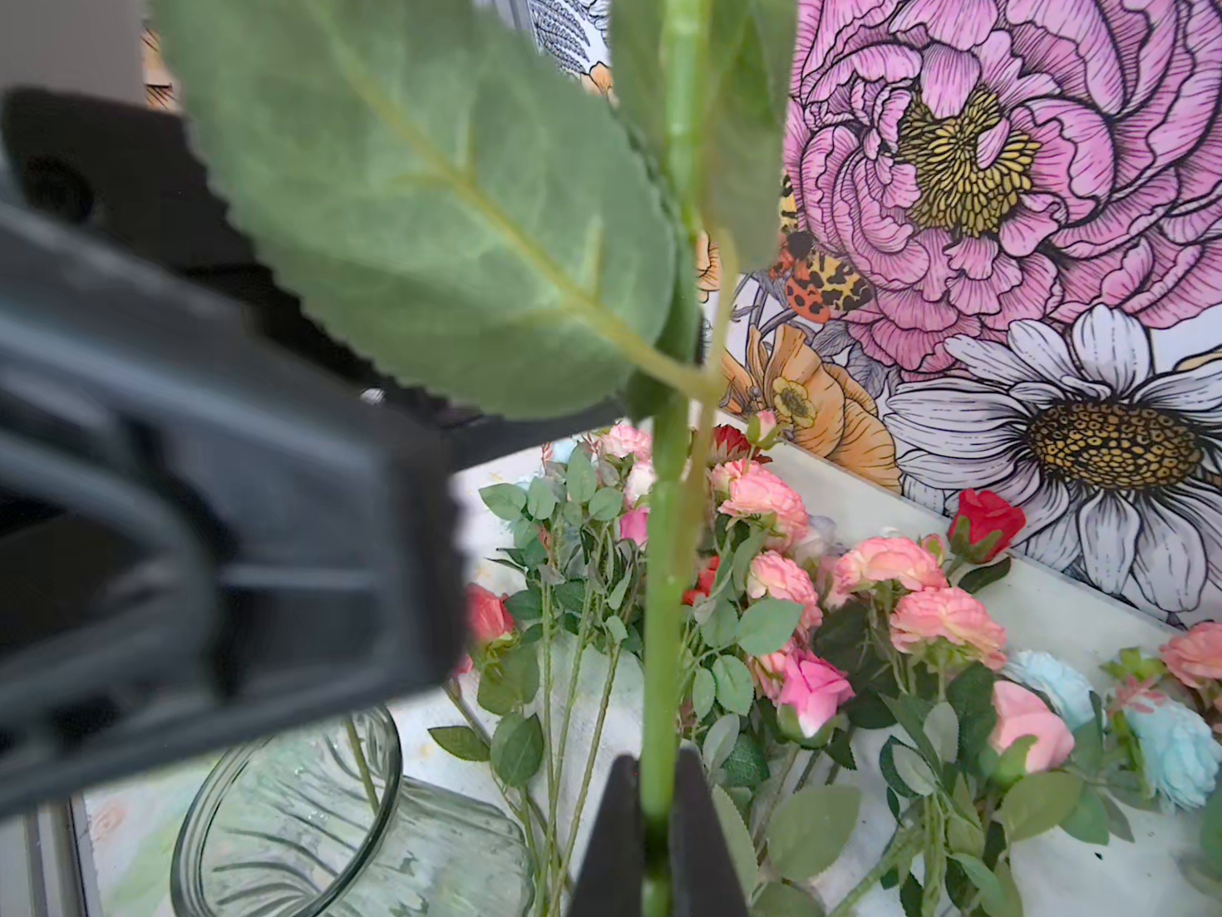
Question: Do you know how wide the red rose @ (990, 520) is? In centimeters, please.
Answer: 5.3

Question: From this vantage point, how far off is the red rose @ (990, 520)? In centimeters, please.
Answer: 48.8

